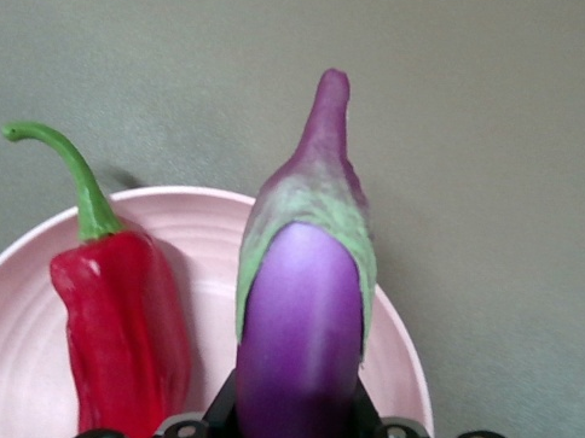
red chili pepper pixel: column 116, row 316
camera range to the point at column 311, row 187: 11.1 cm
eggplant (x, y): column 303, row 295
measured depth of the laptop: not visible
pixel of the pink plate: column 6, row 365
